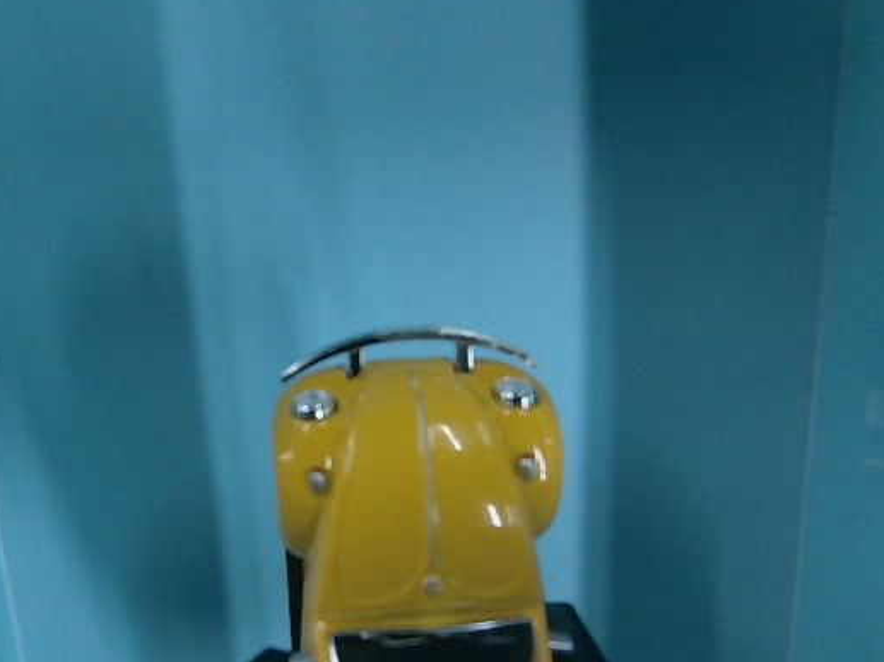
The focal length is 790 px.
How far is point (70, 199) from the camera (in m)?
0.19
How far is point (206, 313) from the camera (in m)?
0.20
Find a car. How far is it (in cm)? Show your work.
Location: (419, 464)
Edge pixels: (289, 549), (534, 549)
Apparent size = 534 - 289 = 245 px
True size ≈ 4.0 cm
Depth = focal length · true size / apparent size = 790 · 4.0 / 245 = 12.9 cm
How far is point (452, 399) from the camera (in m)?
0.13
